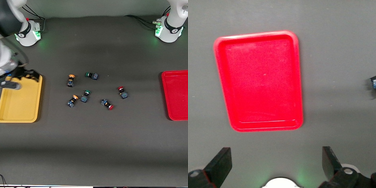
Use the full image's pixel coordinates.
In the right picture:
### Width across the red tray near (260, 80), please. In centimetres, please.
26.9

